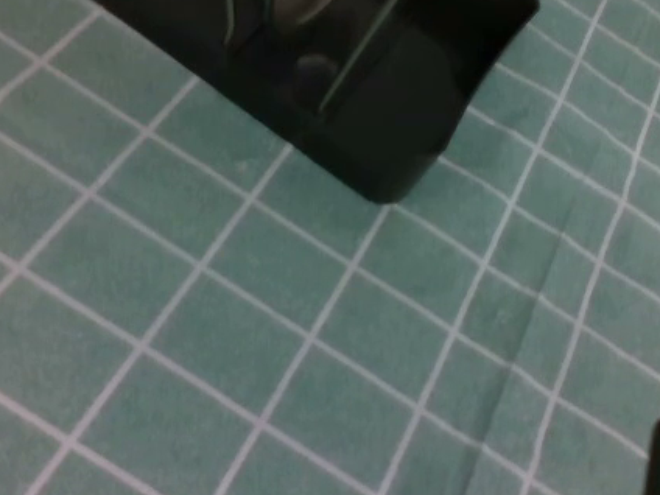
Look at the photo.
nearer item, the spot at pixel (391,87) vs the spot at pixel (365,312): The spot at pixel (365,312).
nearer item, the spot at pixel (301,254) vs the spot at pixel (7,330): The spot at pixel (7,330).
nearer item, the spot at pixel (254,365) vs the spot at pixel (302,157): The spot at pixel (254,365).
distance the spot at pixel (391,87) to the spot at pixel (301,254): 11.0 centimetres.
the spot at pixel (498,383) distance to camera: 36.4 centimetres.
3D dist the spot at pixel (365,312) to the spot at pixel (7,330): 12.8 centimetres.
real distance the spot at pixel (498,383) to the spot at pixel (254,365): 9.9 centimetres.
